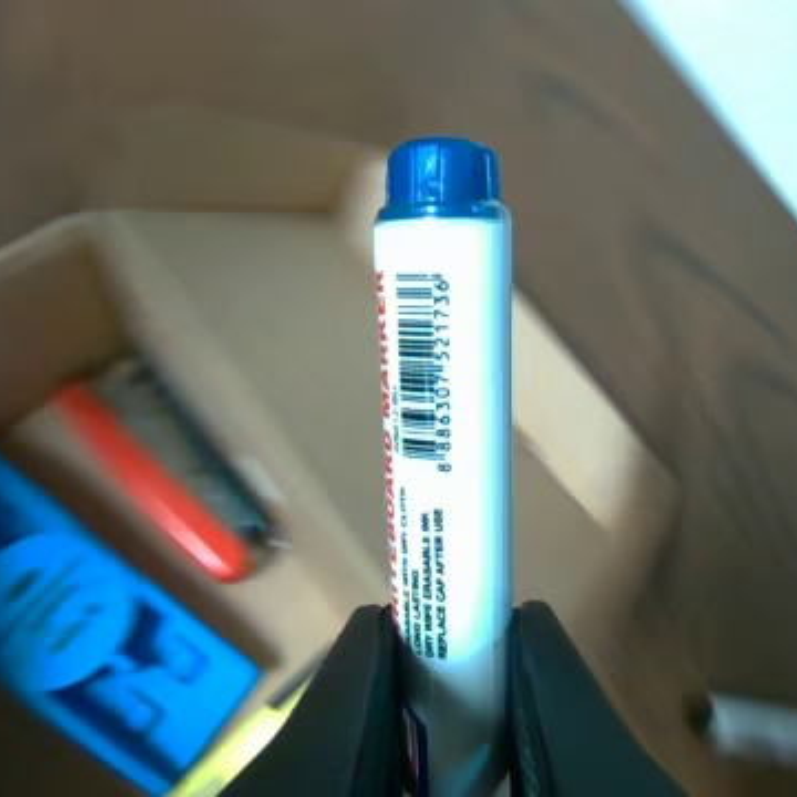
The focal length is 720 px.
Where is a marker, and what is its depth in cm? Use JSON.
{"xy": [441, 222], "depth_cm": 6.7}
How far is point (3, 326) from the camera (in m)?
0.235
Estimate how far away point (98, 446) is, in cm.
28.9
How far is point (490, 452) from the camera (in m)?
0.074
